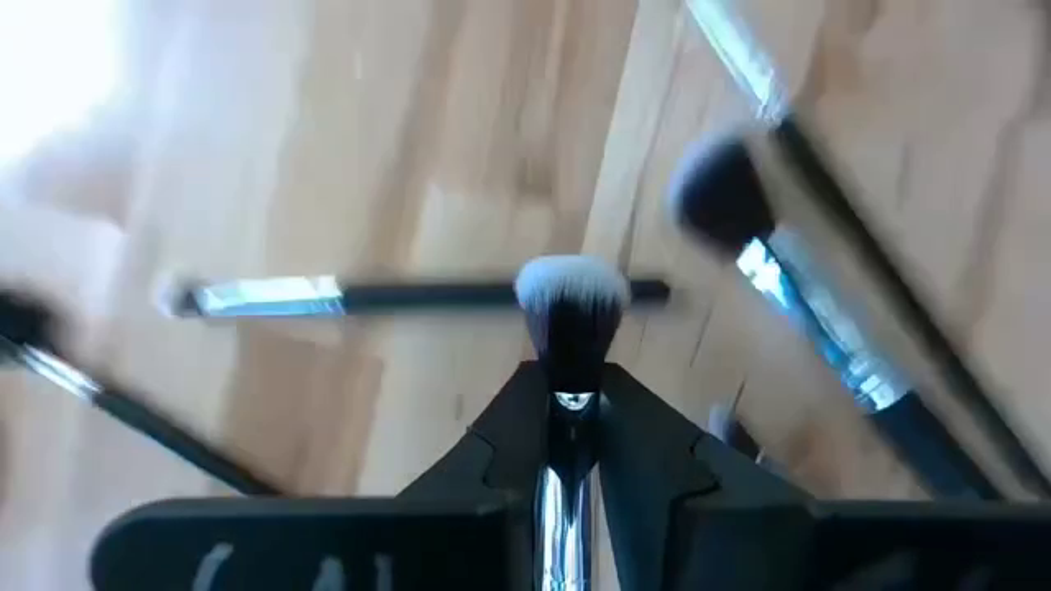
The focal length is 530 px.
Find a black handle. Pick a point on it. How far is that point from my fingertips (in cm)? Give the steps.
Where the fingertips would meet: pixel (578, 394), depth ≈ 11.0 cm
Black handle: pixel (925, 444), depth ≈ 11.2 cm
Forward = object depth − fingertip depth = 11.2 − 11.0 = 0.2 cm
Right of the fingertips ≈ 7.4 cm
Down from the fingertips ≈ 1.1 cm
Total distance = √(forward² + right² + down²) = √(0.2² + 7.4² + 1.1²) = 7.5 cm
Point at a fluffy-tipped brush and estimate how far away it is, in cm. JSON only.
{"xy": [585, 322], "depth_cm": 8.6}
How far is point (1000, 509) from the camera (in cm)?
3.6
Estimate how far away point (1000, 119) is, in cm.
11.0
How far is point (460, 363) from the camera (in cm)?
12.9
